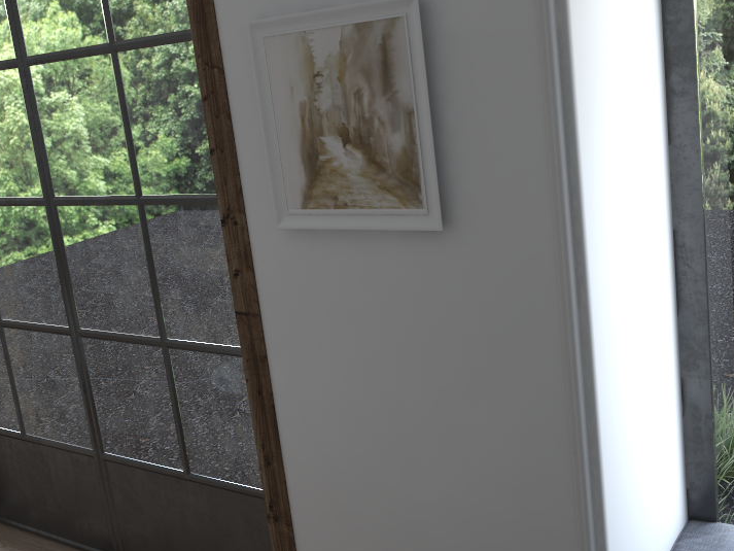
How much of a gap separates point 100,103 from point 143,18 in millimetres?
314

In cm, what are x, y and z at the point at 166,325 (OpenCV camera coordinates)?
(-59, 15, 265)

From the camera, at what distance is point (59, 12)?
8.30ft

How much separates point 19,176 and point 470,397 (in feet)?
5.56

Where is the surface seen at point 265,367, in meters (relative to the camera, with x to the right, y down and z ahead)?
(-0.25, 0.23, 2.27)

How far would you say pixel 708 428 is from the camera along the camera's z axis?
2.33m

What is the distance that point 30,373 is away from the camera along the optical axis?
310 cm

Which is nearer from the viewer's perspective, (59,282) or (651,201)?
(651,201)

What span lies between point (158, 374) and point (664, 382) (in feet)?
4.69

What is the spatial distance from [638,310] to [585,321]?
0.30m

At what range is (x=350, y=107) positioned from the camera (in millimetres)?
1898

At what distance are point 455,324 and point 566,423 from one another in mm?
296

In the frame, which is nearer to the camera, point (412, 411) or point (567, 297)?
point (567, 297)

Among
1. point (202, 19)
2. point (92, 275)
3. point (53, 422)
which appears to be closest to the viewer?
point (202, 19)

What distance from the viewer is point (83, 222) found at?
2.73 m

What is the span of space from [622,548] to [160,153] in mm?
1515

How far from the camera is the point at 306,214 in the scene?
2.04 meters

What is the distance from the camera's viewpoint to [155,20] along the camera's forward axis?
234cm

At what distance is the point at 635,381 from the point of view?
2025mm

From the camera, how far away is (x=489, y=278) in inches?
73.3

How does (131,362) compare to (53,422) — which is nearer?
(131,362)

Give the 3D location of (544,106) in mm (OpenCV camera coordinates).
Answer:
(326, -313, 1696)

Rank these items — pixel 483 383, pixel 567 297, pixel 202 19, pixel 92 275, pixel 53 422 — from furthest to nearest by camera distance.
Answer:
pixel 53 422
pixel 92 275
pixel 202 19
pixel 483 383
pixel 567 297
